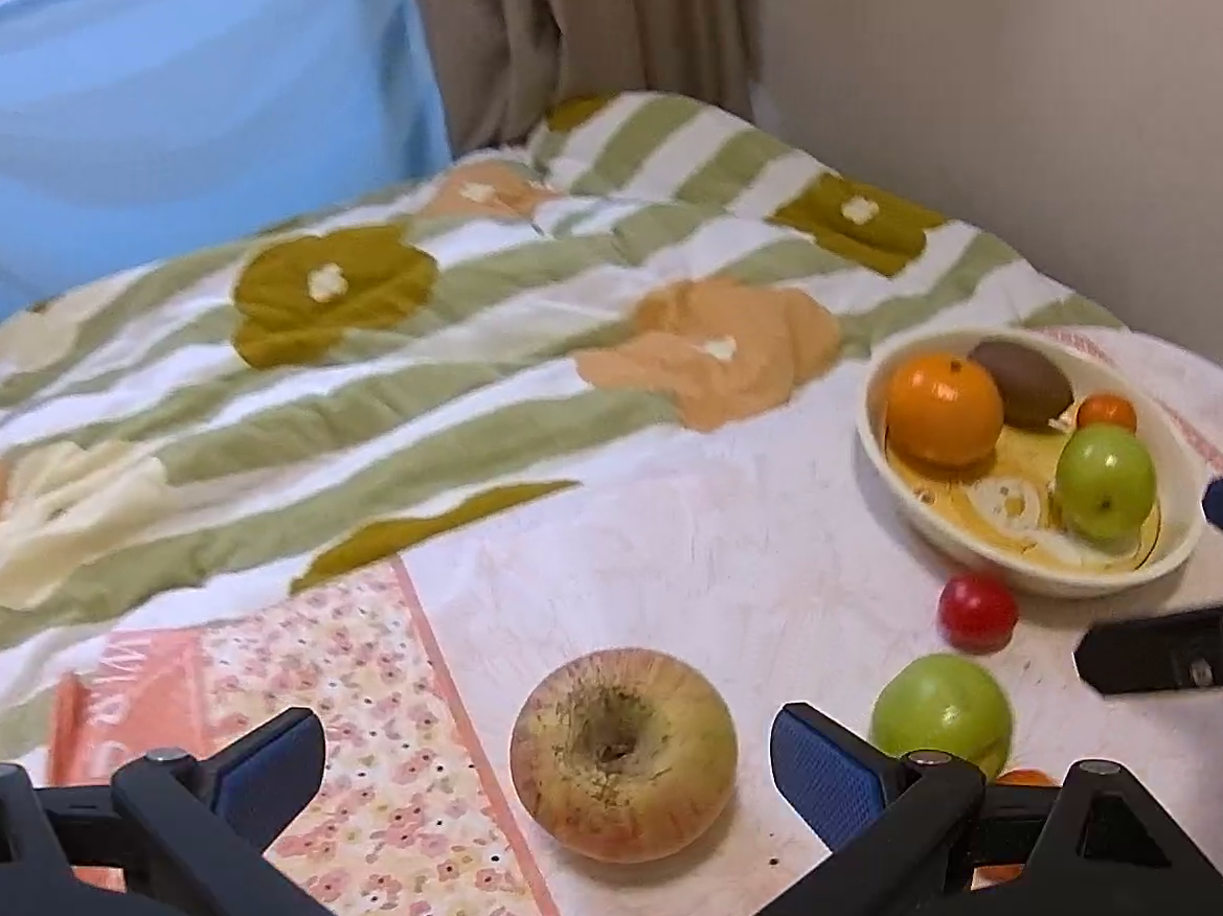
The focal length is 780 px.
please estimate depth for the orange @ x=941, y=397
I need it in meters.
about 0.341 m

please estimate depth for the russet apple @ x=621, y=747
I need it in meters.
about 0.231 m

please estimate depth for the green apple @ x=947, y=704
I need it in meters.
about 0.235 m

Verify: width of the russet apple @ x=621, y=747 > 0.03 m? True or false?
true

